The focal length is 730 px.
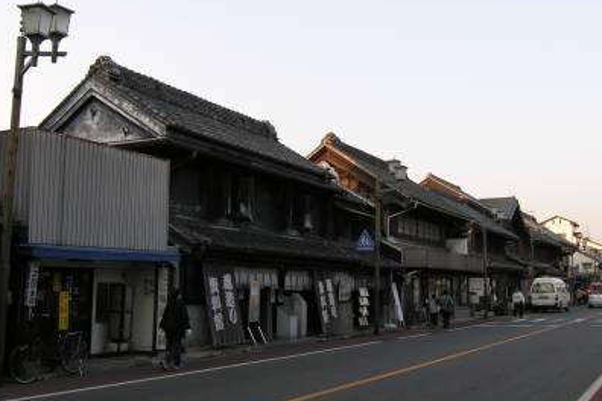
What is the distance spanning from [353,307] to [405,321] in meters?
6.03

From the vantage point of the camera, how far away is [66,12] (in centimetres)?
1429

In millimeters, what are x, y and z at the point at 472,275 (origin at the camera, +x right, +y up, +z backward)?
(11443, -5040, -48178)

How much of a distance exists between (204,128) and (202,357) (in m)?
9.04

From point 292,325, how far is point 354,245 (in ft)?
30.5

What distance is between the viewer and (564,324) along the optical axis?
34.5 meters

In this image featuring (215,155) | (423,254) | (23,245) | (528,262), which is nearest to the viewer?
(23,245)

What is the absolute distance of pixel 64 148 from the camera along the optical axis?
1653 centimetres

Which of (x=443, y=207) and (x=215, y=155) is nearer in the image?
(x=215, y=155)

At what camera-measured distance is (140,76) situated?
2560 cm

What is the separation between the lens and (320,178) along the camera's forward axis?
29.7 metres

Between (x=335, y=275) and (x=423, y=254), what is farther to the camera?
(x=423, y=254)

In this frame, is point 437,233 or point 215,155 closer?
point 215,155

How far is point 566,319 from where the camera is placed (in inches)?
1560

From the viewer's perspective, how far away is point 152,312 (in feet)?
61.6

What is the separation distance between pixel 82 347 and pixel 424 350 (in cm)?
952

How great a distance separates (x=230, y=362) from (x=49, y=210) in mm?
5480

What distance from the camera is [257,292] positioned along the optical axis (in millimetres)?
23592

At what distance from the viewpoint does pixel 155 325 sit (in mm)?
18484

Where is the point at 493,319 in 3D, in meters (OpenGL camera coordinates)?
(11.35, -7.05, -42.44)

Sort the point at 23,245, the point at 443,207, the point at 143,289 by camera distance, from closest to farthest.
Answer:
the point at 23,245 < the point at 143,289 < the point at 443,207

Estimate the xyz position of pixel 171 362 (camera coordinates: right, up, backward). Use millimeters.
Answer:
(-2886, -3601, -16191)

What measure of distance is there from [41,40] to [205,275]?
8720 millimetres
